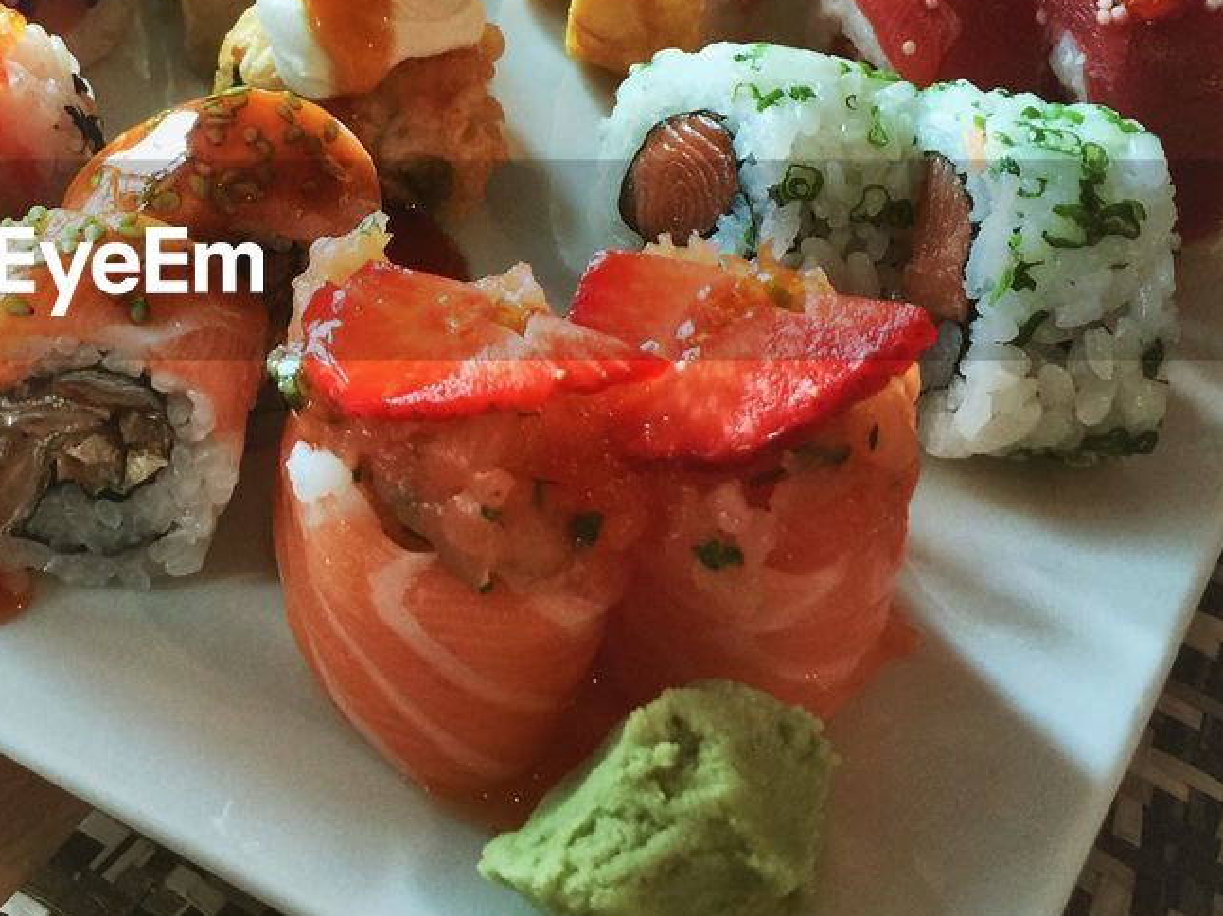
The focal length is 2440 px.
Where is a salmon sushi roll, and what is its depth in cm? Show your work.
Pixel: (447, 510)
Edge pixels: (385, 224), (478, 795)
Span in the image = √((478 - 385)² + (795 - 224)²) = 579 px
True span ≈ 5.4 cm
Distance from the camera = focal length × true span / span in the image = 2440 × 5.4 / 579 = 22.8 cm
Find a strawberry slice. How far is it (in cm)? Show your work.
Pixel: (445, 347)
Edge pixels: (305, 337), (663, 366)
Span in the image = √((663 - 305)² + (366 - 337)²) = 359 px
True span ≈ 3.4 cm
Distance from the camera = focal length × true span / span in the image = 2440 × 3.4 / 359 = 23.1 cm
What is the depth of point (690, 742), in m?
0.21
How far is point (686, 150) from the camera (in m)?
0.28
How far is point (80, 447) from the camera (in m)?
0.25
